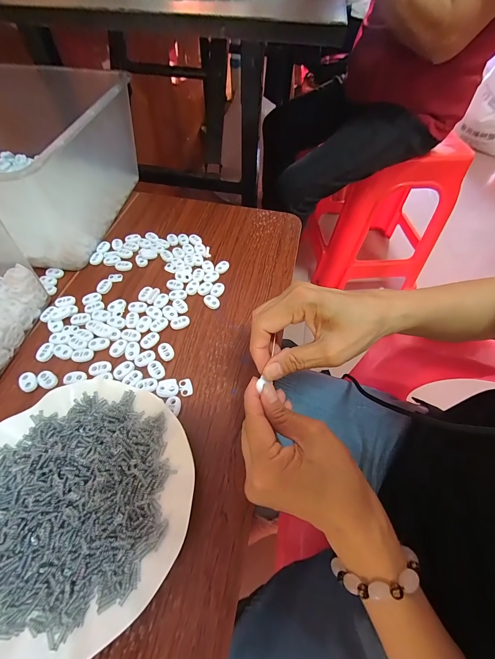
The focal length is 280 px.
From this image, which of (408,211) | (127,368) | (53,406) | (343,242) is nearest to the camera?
(53,406)

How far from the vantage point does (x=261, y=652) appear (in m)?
0.281

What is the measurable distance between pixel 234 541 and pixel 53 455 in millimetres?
166

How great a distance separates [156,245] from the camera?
1.338 feet

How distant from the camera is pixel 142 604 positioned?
0.186m

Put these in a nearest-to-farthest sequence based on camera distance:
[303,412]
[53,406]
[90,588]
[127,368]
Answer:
1. [90,588]
2. [53,406]
3. [127,368]
4. [303,412]

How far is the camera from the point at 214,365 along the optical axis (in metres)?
0.313

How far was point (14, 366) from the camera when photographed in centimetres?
30.8

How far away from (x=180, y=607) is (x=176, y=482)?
83 mm

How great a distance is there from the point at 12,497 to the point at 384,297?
353 millimetres

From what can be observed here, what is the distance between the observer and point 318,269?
0.991 m

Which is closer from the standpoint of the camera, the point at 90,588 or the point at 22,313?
the point at 90,588

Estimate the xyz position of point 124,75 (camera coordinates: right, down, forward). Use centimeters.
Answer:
(-17.8, -36.9, 40.7)

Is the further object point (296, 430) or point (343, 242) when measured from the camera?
point (343, 242)

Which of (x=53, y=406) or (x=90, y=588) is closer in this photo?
(x=90, y=588)

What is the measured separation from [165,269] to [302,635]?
445mm

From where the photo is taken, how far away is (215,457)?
0.257 m

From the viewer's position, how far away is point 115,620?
7.17 inches

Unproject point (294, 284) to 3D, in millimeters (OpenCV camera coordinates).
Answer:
(41, -39, 242)

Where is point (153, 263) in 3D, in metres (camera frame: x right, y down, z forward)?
(-0.132, -0.093, 0.395)

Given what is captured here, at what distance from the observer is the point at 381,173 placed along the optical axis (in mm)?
738

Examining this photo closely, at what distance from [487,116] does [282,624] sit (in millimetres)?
2259

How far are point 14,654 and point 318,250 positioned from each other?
3.659ft
